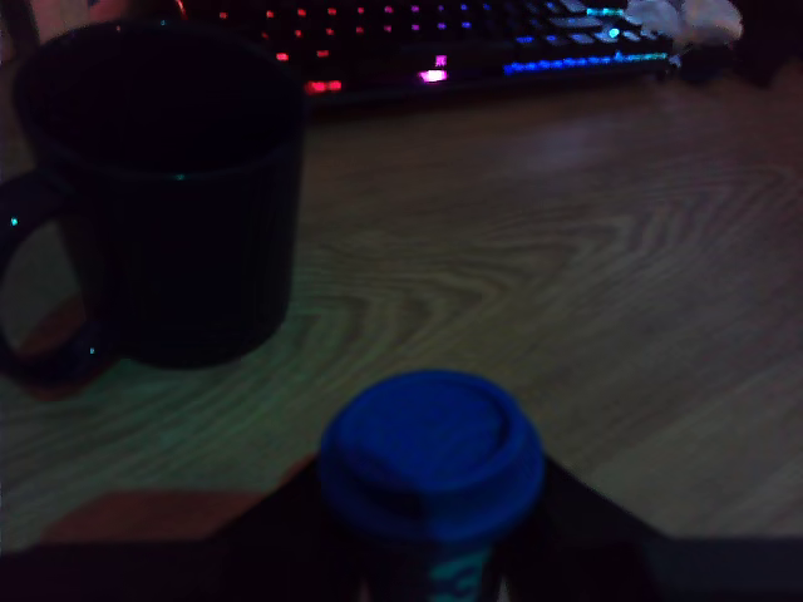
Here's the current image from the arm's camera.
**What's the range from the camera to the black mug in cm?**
22.0 cm from the camera.

